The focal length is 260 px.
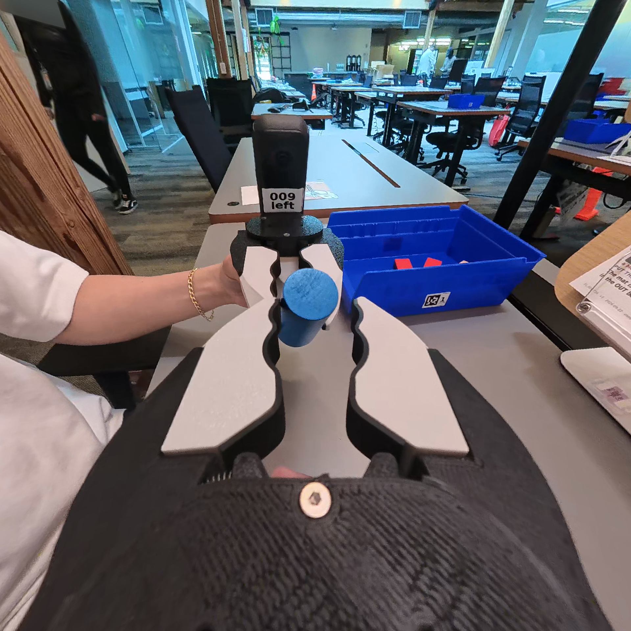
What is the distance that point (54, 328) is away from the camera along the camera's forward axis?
33.2 centimetres

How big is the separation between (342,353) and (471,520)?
0.338 meters

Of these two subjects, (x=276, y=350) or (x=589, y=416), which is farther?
(x=589, y=416)

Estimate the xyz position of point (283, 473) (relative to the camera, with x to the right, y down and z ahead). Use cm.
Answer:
(-3.3, 16.0, 26.7)

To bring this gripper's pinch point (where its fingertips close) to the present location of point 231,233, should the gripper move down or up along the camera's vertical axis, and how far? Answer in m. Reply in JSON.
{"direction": "up", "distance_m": 0.198}

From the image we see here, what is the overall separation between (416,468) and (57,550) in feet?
0.236

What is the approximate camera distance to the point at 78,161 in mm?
2486

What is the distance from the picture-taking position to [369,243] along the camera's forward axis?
0.550 m

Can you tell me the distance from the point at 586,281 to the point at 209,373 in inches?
16.68

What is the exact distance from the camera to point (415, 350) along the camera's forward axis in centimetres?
9.2

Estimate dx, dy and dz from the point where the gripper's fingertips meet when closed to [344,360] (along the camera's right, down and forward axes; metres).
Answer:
(0.040, 0.071, 0.231)

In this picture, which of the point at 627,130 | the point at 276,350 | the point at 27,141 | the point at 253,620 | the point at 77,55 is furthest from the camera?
the point at 77,55

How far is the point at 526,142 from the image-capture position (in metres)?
1.757

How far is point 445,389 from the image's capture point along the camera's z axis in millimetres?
78

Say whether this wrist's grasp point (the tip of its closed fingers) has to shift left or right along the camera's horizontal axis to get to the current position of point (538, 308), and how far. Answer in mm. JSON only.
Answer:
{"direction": "right", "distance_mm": 386}

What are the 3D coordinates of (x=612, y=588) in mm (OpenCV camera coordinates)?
(234, 215, 209)

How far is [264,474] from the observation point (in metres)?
0.057

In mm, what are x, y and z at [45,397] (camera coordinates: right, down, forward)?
(-297, 90, 291)

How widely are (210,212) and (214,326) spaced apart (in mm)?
438

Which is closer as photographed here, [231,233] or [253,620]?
[253,620]

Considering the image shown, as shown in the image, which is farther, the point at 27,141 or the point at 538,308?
the point at 27,141

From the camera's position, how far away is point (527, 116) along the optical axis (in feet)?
12.505

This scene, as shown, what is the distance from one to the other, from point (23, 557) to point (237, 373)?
333 millimetres

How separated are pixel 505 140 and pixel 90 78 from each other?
5.898m

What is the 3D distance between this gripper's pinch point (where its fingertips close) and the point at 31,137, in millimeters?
830

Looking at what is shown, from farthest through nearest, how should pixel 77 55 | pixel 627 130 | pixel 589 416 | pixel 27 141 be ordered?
pixel 77 55 > pixel 627 130 > pixel 27 141 > pixel 589 416

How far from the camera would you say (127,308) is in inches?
13.50
